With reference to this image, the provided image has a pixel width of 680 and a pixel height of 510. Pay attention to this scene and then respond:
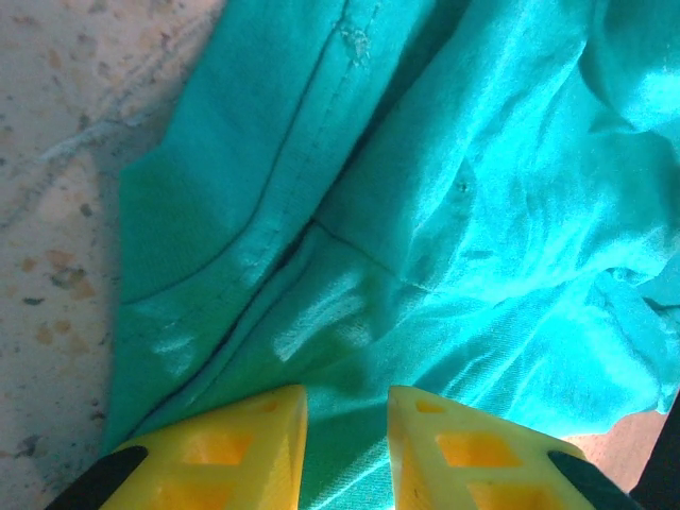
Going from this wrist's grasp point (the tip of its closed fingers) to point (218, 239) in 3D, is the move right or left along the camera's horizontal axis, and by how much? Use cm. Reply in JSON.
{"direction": "left", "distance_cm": 2.0}

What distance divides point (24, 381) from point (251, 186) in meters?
0.043

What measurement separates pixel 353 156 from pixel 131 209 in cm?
3.9

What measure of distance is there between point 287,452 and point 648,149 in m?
0.155

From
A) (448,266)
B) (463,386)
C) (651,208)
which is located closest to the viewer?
(448,266)

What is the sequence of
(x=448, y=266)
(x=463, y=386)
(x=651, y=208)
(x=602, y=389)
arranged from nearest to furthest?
1. (x=448, y=266)
2. (x=463, y=386)
3. (x=651, y=208)
4. (x=602, y=389)

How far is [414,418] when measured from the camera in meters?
0.073

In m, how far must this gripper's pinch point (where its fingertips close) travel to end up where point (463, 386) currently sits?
0.035

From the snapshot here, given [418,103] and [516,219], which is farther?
[516,219]

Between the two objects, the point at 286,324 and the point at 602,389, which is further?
the point at 602,389

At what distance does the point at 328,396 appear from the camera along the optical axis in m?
0.086

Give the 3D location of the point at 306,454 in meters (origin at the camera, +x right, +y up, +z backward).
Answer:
(-0.007, -0.042, -0.086)

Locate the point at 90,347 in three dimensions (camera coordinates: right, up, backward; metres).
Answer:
(-0.038, -0.014, -0.062)

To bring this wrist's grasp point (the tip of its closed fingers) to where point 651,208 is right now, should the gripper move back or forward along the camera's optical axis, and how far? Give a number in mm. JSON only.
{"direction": "forward", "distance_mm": 54}

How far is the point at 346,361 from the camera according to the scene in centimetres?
8.6

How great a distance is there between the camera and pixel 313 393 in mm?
84

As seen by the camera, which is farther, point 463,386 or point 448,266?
point 463,386

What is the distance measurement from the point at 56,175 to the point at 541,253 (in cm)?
10.8

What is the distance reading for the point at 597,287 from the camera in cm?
17.1

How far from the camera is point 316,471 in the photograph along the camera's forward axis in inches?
3.39

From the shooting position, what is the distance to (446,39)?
0.078 metres

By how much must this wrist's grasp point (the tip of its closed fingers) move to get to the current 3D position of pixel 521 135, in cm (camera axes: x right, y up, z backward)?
(4.3, 6.3, -0.7)

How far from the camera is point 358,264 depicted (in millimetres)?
77

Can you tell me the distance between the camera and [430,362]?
10.1cm

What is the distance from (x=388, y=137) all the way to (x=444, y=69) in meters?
0.016

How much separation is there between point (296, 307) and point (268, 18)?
4.6cm

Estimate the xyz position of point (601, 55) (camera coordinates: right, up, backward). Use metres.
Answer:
(0.069, 0.052, -0.108)
